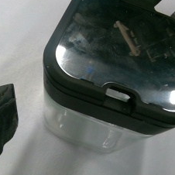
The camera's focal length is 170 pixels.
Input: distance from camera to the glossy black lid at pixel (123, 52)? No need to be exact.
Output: 88 mm
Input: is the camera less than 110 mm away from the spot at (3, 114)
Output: yes
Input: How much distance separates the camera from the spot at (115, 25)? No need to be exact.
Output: 98 mm
